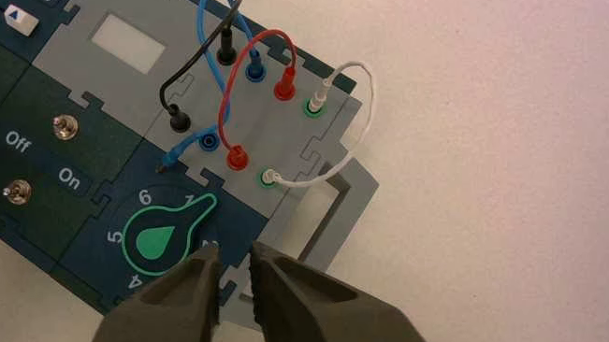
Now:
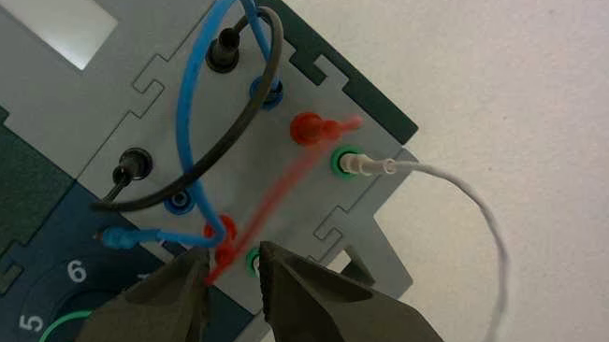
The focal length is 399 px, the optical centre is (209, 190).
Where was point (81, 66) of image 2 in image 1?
[145, 72]
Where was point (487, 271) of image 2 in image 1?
[472, 222]
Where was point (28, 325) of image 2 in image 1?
[113, 239]
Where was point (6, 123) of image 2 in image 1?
[102, 108]
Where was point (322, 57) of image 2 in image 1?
[286, 49]
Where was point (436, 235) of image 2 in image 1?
[419, 196]
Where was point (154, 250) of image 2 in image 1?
[195, 178]
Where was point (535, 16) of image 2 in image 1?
[447, 35]
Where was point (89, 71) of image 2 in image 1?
[150, 74]
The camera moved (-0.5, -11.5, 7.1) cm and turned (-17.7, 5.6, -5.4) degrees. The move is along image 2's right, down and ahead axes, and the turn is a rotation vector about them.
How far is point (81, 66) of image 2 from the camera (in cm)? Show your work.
In image 1: (145, 72)
Lens distortion: small
Without the rotation = (145, 72) rotated by (17.7, -5.6, 5.4) degrees = (110, -95)
Shift in y = -95 - 66 = -161 px
Pixels from centre = -95 - 190 = -285 px
Depth = (focal length · move down - pixels from centre · move ahead) / shift = (399 · (-11.5) - (-285) · 7.1) / (-161) = (-4588.5 - (-2023.5)) / (-161) = -2565 / (-161) = 15.9 cm
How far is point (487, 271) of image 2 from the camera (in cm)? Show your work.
In image 1: (472, 222)
Lens distortion: small
Without the rotation = (472, 222) rotated by (17.7, -5.6, 5.4) degrees = (424, 121)
Shift in y = 121 - 271 = -150 px
Pixels from centre = 121 - 190 = -69 px
Depth = (focal length · move down - pixels from centre · move ahead) / shift = (399 · (-11.5) - (-69) · 7.1) / (-150) = (-4588.5 - (-489.9)) / (-150) = -4098.6 / (-150) = 27.3 cm
